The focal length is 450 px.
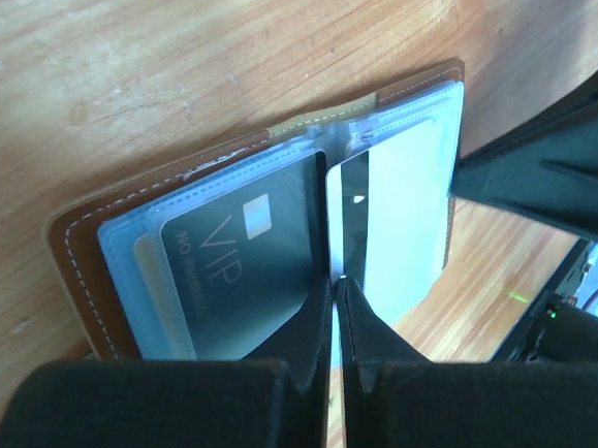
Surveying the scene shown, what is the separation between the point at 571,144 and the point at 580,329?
0.28 meters

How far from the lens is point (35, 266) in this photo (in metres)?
0.10

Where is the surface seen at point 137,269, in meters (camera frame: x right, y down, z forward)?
(-0.037, 0.011, 0.106)

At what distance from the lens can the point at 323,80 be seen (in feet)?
0.43

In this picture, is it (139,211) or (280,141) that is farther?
(280,141)

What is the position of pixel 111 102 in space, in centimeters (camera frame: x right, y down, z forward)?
(-3.9, -2.6, 9.7)

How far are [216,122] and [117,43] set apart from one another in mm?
29

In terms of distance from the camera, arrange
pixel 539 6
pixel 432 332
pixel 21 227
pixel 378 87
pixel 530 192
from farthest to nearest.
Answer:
pixel 432 332 → pixel 539 6 → pixel 530 192 → pixel 378 87 → pixel 21 227

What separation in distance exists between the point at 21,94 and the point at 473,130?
0.18 meters

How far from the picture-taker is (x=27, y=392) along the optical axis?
0.113ft

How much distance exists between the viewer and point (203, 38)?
4.13 inches

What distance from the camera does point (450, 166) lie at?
177mm

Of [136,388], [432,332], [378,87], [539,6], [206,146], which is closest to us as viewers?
[136,388]

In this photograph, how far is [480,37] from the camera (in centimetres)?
17.9

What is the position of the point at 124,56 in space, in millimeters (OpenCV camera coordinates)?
(-36, -35, 96)

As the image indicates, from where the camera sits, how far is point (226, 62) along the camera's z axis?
11.1 centimetres

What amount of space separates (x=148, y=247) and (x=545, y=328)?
38.6cm

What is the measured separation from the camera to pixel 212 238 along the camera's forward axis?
0.376ft

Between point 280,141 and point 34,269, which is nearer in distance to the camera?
point 34,269

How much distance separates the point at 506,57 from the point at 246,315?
0.17 meters

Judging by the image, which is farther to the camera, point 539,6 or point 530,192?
point 539,6

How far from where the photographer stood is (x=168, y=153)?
0.360ft
